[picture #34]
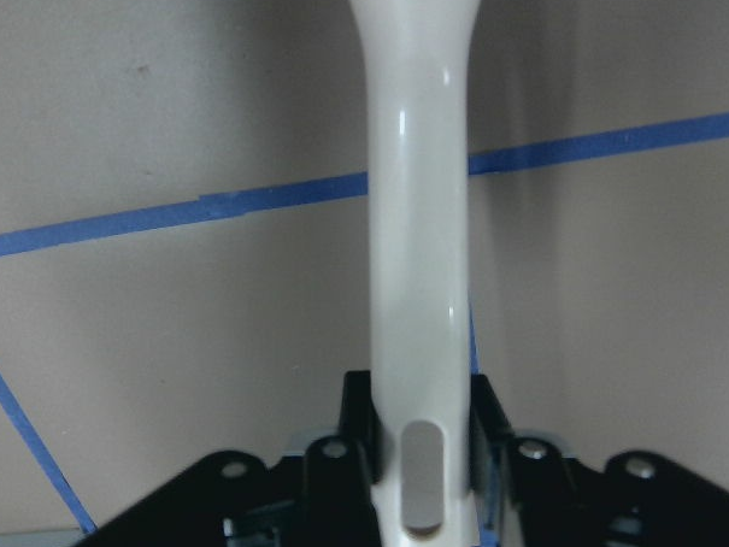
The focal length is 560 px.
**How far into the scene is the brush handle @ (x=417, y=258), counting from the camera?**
128 millimeters.

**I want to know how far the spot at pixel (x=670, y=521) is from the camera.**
94 millimeters.

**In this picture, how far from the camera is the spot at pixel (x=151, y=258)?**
252 millimeters.

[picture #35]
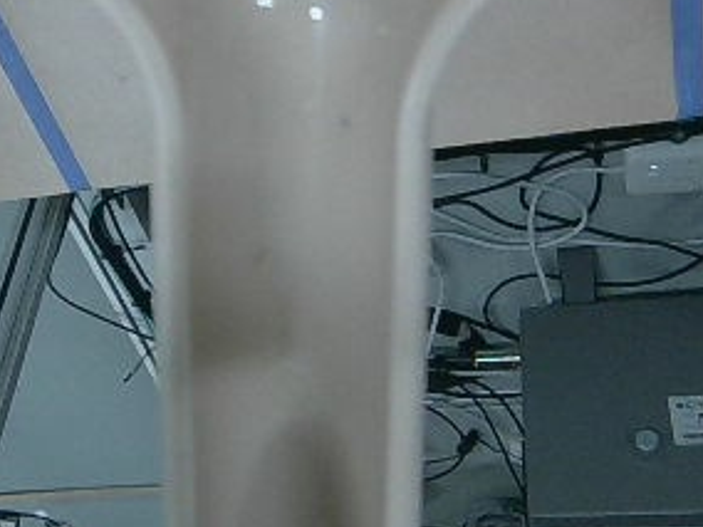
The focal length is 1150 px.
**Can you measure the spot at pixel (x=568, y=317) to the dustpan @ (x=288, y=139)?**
1313 millimeters.

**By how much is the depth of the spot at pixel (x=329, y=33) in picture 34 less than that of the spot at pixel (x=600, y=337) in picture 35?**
1187 millimeters.

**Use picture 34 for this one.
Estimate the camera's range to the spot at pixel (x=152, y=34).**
205 millimeters.

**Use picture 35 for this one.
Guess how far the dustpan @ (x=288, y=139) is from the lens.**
135 millimeters.

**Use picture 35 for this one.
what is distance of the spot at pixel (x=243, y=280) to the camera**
137 millimeters.

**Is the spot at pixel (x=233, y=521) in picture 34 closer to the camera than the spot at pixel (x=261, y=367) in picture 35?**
Yep.

